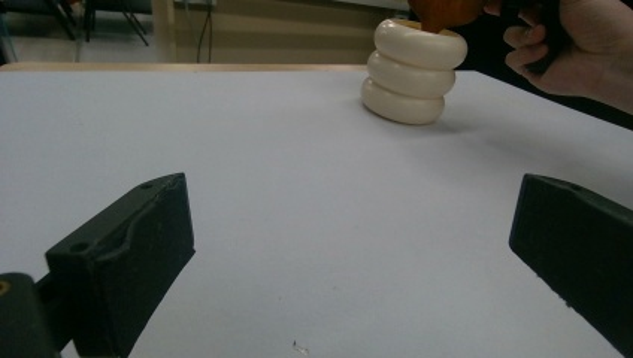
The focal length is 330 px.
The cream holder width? 0.098m
